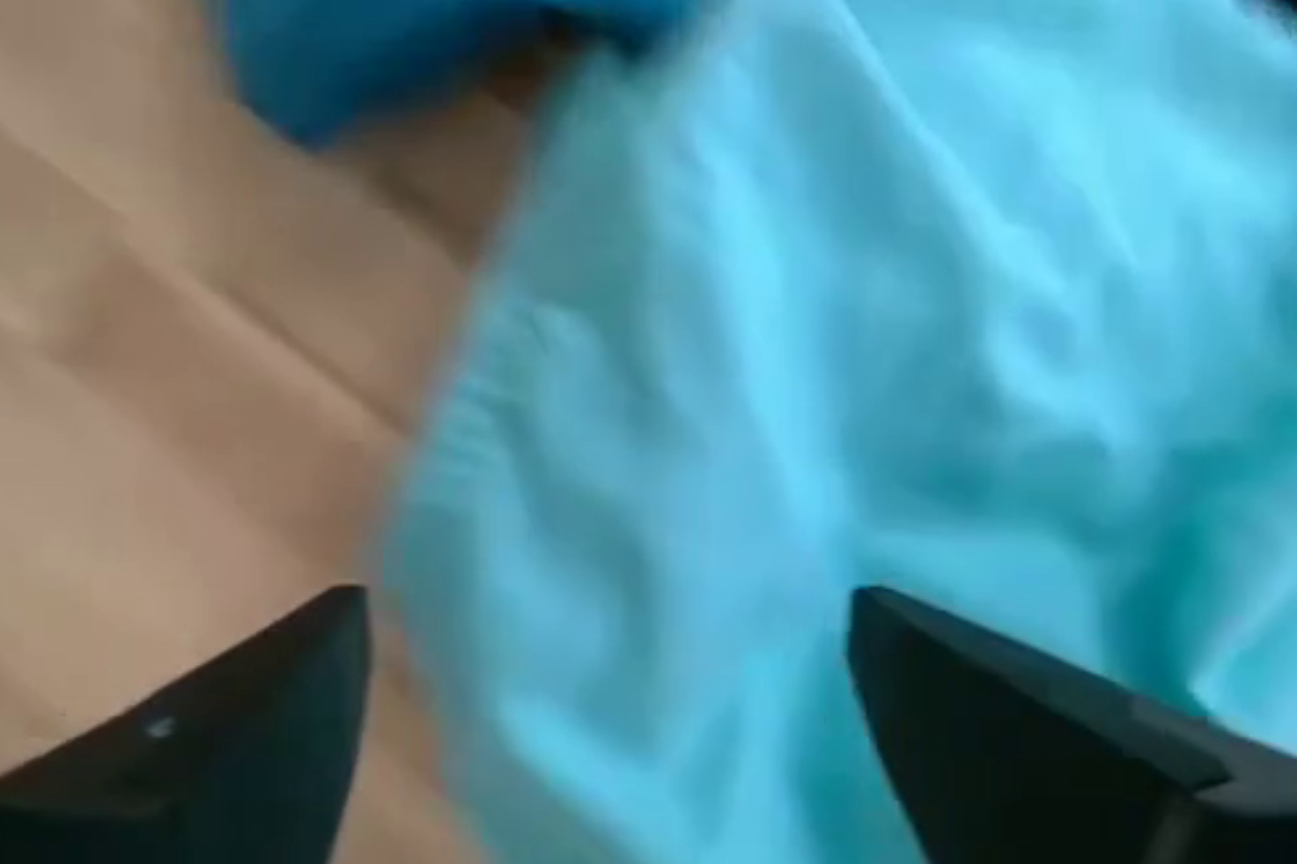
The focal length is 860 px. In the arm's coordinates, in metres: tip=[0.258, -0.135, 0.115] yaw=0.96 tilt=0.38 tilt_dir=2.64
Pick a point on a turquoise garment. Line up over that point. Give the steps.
Turquoise garment: pixel (746, 527)
Going straight down, the gripper lands at: (612, 579)
Error right in the image ≈ 0.027 m
Error up in the image ≈ 0.009 m
Image right, in the arm's axes = (cos(yaw), sin(yaw)) = (cos(0.96), sin(0.96)) = (0.574, 0.819)
Image up, in the arm's axes = (-sin(yaw), cos(yaw)) = (-0.819, 0.574)
Move = error right × image right + error up × image up = 0.027 × (0.574, 0.819) + 0.009 × (-0.819, 0.574) = (0.008, 0.027) m
New position = tip + move = (0.258, -0.135) + (0.008, 0.027) = (0.266, -0.108) m
Distance to move = √(0.008² + 0.027²) = 0.028 m
Lined up before the move (within 0.02 m)? 0.028 ≥ 0.02, so no
